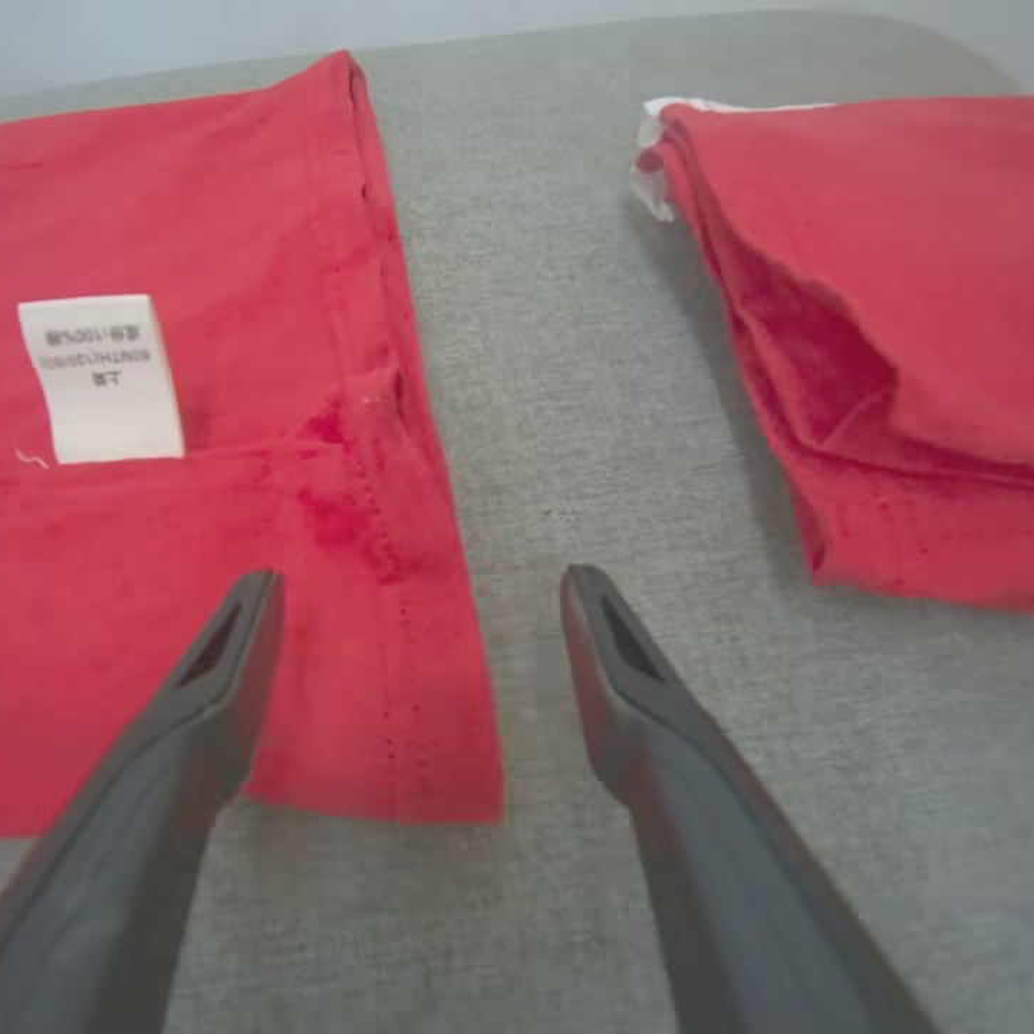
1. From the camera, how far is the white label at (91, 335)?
~13.3cm.
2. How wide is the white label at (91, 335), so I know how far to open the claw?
~2.6cm.
